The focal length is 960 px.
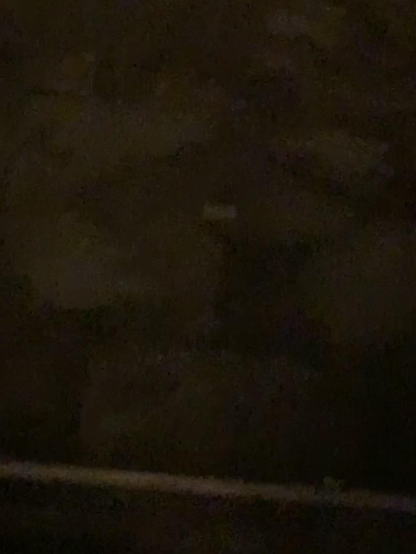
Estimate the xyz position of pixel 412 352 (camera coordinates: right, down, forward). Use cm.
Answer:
(72, 27, 346)

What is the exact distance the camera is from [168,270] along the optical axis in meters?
3.72

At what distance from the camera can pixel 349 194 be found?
4.31 meters

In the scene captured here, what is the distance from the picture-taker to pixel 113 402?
3.09 meters

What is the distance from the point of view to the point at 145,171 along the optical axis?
4314mm

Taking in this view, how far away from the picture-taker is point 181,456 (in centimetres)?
283

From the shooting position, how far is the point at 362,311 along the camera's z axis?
3.63 m

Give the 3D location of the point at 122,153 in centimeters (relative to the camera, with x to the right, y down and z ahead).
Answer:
(-40, -58, 443)

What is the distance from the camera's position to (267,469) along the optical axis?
2.78m

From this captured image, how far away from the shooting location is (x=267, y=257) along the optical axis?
385cm

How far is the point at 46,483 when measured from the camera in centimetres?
247

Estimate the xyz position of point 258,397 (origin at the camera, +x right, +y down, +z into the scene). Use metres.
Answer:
(0.16, 0.39, 3.17)
